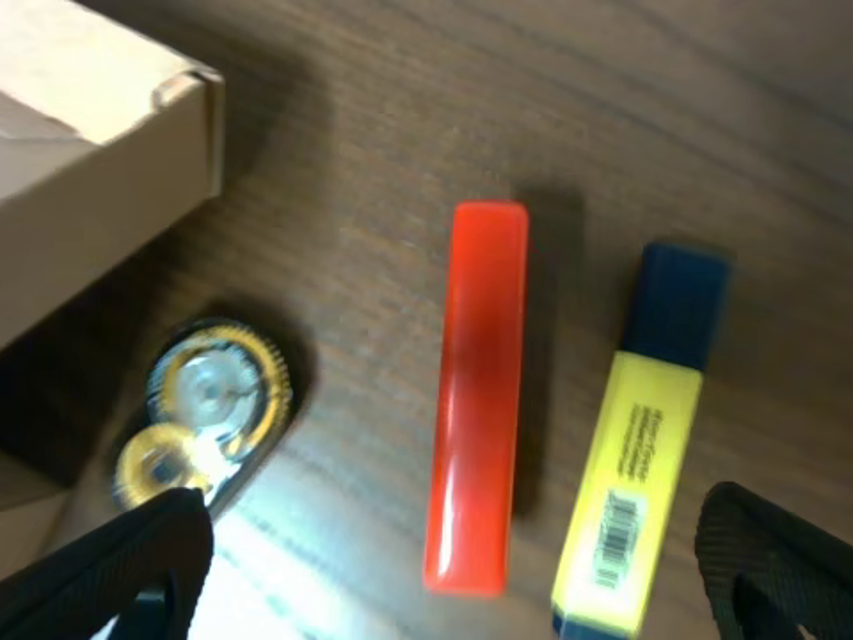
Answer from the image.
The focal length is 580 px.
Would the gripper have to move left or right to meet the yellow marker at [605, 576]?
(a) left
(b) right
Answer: b
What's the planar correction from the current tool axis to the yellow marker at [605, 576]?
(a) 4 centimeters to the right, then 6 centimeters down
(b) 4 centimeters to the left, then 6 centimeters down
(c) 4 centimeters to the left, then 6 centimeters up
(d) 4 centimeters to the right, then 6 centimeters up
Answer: a
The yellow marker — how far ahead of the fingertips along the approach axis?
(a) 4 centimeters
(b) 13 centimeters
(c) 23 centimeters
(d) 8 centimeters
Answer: a
